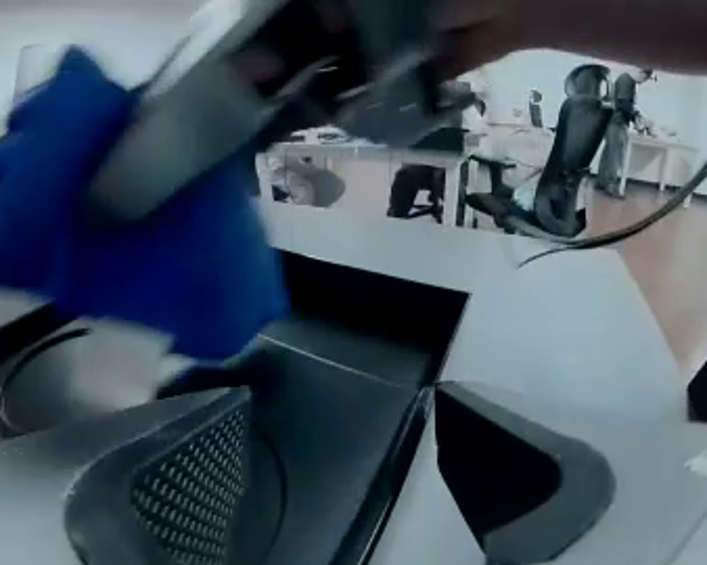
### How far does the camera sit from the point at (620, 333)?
0.3 metres

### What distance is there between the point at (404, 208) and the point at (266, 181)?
1.0 metres

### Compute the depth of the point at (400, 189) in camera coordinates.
2.2 metres

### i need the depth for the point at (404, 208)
2.2 metres

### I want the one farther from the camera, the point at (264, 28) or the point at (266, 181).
the point at (266, 181)

